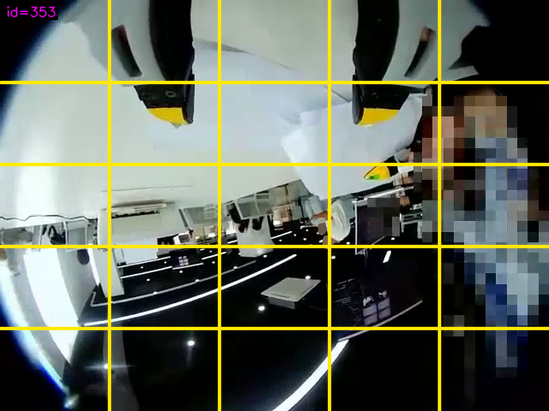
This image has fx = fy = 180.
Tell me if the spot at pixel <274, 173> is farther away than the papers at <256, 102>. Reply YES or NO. YES
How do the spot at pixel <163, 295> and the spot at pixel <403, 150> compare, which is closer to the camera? The spot at pixel <403, 150>, I think.
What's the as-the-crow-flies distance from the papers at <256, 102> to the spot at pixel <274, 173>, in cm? Around 42 cm, point to point.
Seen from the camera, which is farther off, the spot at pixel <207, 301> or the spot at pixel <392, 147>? The spot at pixel <207, 301>, by depth.
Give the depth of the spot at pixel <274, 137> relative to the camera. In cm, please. About 30 cm.
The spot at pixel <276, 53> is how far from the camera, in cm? 11 cm or so.
